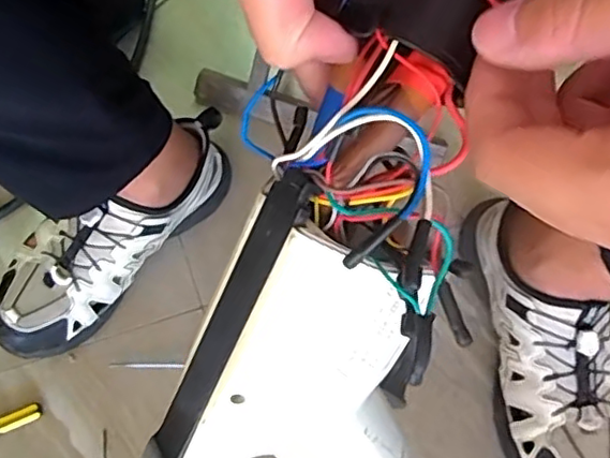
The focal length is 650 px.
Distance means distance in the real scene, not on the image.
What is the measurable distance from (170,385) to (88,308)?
10.3 cm

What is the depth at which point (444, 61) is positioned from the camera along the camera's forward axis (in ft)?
0.71

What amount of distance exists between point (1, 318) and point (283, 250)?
0.41 meters

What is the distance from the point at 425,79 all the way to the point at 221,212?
0.47m

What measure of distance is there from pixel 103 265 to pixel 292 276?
36.3 cm

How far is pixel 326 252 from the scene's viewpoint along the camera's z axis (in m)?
0.23

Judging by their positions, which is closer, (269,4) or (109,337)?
(269,4)

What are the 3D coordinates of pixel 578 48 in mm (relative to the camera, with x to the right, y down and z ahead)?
(70, -48, 185)

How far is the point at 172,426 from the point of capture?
0.926 feet

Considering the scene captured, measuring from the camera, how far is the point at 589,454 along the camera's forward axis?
56.4cm

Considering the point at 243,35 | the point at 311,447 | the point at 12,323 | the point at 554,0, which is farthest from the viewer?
the point at 243,35

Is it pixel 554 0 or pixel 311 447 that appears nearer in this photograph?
pixel 554 0

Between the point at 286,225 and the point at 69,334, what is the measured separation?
404 millimetres

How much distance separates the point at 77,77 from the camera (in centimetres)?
39.3

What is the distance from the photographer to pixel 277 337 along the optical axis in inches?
9.75

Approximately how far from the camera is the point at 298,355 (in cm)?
25.1

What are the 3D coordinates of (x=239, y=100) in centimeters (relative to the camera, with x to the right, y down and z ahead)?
(-7.3, -14.0, 70.6)

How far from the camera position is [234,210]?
678 mm

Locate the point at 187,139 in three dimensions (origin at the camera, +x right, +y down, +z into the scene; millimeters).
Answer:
(-105, -79, 567)

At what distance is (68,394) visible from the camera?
22.94 inches

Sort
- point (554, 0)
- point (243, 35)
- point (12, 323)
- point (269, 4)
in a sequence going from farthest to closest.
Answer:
point (243, 35) > point (12, 323) > point (269, 4) > point (554, 0)

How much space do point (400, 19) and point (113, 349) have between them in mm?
477
